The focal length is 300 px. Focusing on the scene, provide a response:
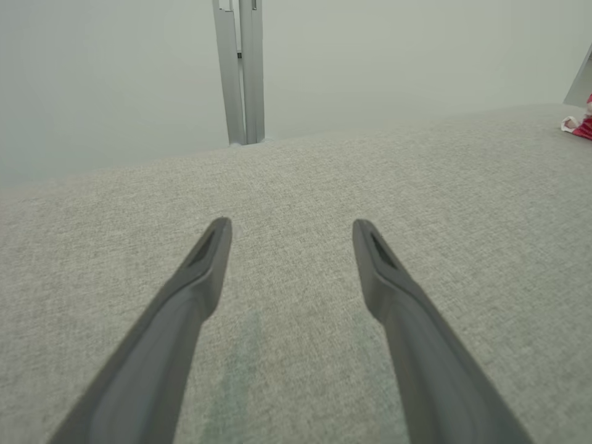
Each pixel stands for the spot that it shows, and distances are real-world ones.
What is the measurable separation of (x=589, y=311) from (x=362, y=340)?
113 mm

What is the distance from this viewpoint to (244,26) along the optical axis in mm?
477

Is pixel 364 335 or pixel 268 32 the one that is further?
pixel 268 32

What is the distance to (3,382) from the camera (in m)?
0.11

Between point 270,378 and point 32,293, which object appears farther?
point 32,293

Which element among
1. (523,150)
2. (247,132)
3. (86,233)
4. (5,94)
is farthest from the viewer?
(247,132)

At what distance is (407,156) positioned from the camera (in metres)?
0.27

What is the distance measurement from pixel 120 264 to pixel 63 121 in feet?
1.48

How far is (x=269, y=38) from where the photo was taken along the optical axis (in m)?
0.50

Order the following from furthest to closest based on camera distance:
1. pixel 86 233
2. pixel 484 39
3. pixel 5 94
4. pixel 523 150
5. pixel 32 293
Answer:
pixel 484 39, pixel 5 94, pixel 523 150, pixel 86 233, pixel 32 293

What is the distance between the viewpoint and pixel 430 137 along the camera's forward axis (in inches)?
12.51

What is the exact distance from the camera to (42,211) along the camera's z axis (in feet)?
0.63

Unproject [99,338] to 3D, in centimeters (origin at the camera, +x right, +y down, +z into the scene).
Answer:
(-8.2, 4.9, 12.2)

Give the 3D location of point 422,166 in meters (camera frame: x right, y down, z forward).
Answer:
(0.104, -0.046, 0.251)

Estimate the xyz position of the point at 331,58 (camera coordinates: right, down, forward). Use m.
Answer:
(0.068, -0.312, 0.563)

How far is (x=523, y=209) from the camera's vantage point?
205 mm

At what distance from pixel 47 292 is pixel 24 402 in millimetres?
54

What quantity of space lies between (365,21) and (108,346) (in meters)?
0.64

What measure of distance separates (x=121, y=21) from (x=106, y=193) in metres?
0.35

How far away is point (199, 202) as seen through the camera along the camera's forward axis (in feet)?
0.66

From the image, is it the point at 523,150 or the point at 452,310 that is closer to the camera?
the point at 452,310

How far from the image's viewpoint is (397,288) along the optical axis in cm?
7.9

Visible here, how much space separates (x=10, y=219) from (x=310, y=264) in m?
0.20
